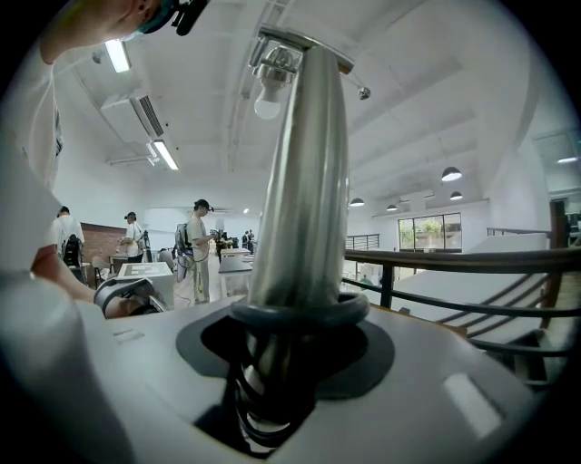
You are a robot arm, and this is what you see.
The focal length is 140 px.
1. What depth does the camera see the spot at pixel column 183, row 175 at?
Approximately 3.761 meters
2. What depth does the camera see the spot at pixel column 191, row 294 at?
Approximately 2.394 meters
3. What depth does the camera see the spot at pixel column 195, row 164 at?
Approximately 3.677 meters
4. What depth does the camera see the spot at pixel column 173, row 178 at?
Approximately 3.611 meters
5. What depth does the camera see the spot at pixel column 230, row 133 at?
Approximately 2.574 meters
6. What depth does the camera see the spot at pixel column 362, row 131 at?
Approximately 2.920 meters
